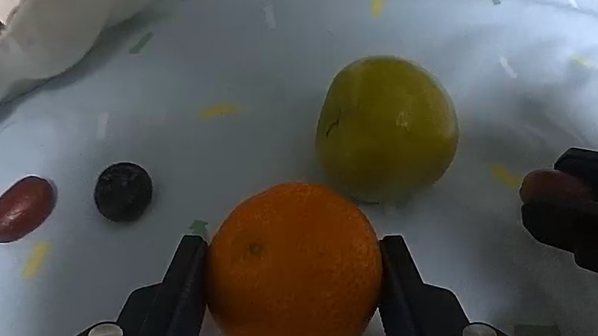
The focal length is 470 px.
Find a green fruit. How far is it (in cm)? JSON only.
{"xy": [387, 129], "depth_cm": 13.6}
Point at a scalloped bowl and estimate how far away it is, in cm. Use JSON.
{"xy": [7, 36], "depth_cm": 14.0}
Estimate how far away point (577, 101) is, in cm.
18.9
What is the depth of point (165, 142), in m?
0.18
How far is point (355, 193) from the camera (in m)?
0.15
